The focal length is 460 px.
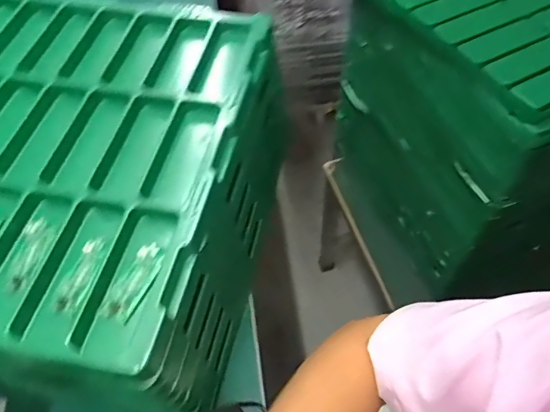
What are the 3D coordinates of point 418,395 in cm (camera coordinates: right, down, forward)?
(9.6, 12.7, 29.8)

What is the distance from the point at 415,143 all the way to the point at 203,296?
0.44m

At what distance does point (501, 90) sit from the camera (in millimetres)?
470

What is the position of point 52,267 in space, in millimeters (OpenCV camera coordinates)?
(-158, 44, 337)

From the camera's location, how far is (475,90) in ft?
1.66

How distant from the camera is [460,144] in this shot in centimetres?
56.1

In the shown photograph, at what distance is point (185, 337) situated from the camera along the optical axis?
335mm

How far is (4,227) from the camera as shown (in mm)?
360

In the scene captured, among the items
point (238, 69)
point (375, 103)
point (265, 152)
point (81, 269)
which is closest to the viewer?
point (81, 269)

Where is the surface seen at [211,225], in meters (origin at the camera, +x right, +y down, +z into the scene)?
(-0.049, 0.016, 0.368)

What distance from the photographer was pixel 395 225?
0.81m

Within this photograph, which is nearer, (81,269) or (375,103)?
(81,269)

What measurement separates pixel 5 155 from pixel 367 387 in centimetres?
34.5

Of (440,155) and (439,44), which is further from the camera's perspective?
(440,155)

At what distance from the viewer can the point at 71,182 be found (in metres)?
0.37

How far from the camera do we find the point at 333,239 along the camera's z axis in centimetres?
121.0

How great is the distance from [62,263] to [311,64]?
0.70 m

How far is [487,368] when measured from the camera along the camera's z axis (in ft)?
0.86

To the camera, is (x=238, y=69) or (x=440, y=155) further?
(x=440, y=155)

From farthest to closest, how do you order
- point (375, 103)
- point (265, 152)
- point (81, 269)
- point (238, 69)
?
point (375, 103)
point (265, 152)
point (238, 69)
point (81, 269)

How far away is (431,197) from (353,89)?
10.04 inches

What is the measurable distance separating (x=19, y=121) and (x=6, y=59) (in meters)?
0.09

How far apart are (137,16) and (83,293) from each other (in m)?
0.30
